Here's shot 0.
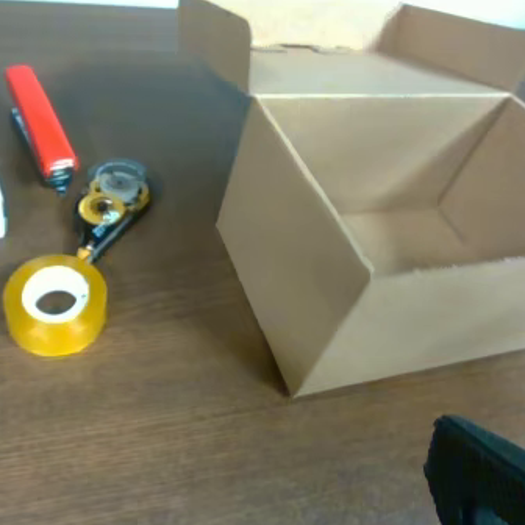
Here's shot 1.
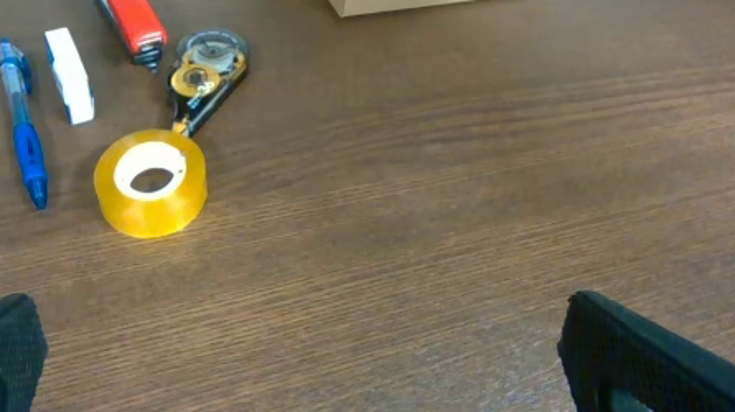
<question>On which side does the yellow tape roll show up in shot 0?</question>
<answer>left</answer>
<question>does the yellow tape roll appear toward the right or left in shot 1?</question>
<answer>left</answer>
